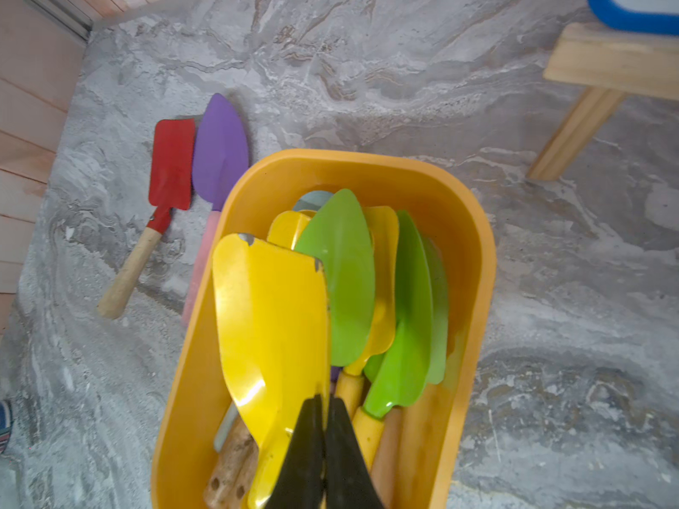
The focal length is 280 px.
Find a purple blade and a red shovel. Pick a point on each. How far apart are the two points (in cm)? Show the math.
Purple blade: at (221, 144), depth: about 28.2 cm
Red shovel: at (170, 177), depth: about 31.0 cm
Offset in the image plane: about 7.0 cm
Depth offset = 31.0 - 28.2 = 2.8 cm
Distance = sqrt(offset in the image plane^2 + depth offset^2) = sqrt(7.0^2 + 2.8^2) = 7.5 cm
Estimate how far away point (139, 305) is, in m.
0.31
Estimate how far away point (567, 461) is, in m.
0.15
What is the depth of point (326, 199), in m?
0.19
